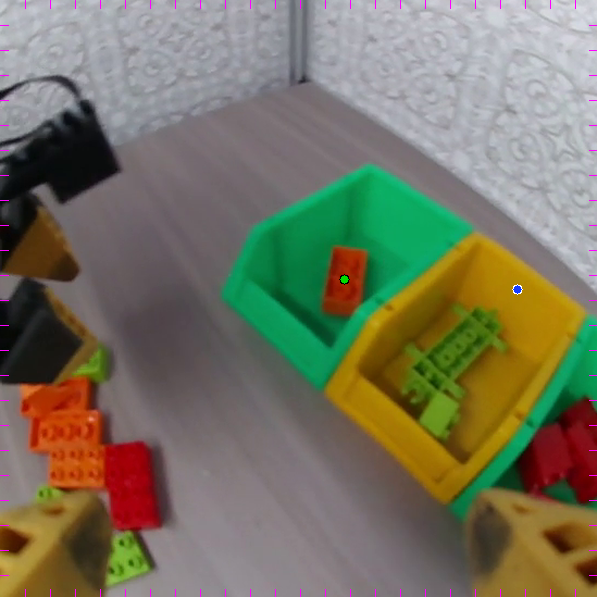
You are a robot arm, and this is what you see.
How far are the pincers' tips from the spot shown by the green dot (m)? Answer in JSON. {"result_m": 0.315}
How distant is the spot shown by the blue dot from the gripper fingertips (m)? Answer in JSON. {"result_m": 0.317}
